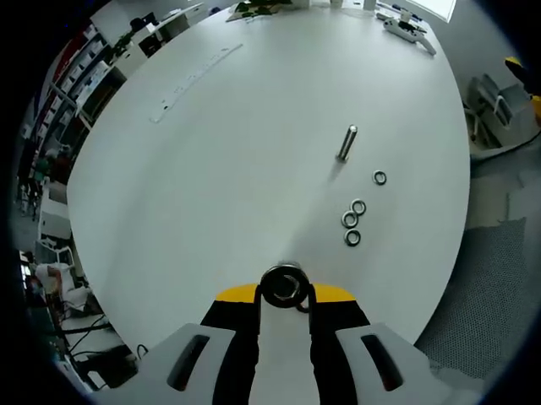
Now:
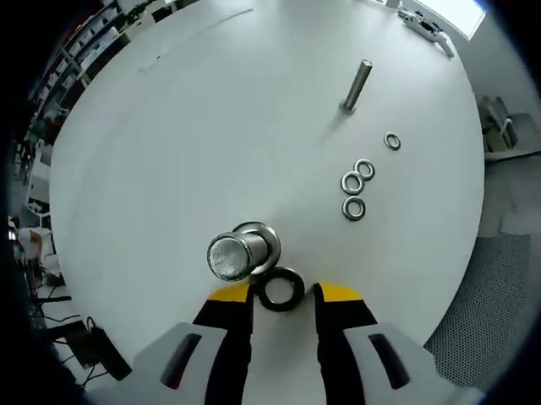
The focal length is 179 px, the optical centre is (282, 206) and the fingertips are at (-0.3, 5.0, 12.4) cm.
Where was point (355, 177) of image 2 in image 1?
[351, 215]
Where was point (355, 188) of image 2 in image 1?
[352, 223]
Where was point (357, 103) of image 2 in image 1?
[349, 153]
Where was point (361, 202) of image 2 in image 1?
[357, 232]
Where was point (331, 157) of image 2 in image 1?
[332, 202]
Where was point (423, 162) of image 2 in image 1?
[408, 189]
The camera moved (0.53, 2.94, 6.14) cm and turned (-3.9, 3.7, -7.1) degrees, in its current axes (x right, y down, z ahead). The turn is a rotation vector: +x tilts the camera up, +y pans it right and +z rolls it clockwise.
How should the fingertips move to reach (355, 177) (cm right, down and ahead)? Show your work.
Same point in image 1: (351, 215)
Lens distortion: too large to triangulate
Estimated depth ≈ 13.7 cm
Right of the camera ≈ 6.0 cm
Down from the camera ≈ -2.4 cm
Offset = (right, down, depth) − fingertips = (6.0, -2.4, 13.7) − (-0.3, 5.0, 12.4) = (6.3, -7.4, 1.3) cm
If I closed now, would that point be between the fingertips? no
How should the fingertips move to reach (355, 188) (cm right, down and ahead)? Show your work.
Same point in image 1: (352, 223)
Lens distortion: too large to triangulate
Estimated depth ≈ 13.5 cm
Right of the camera ≈ 5.9 cm
Down from the camera ≈ -1.4 cm
Offset = (right, down, depth) − fingertips = (5.9, -1.4, 13.5) − (-0.3, 5.0, 12.4) = (6.2, -6.4, 1.1) cm
If I closed now, would that point be between the fingertips? no
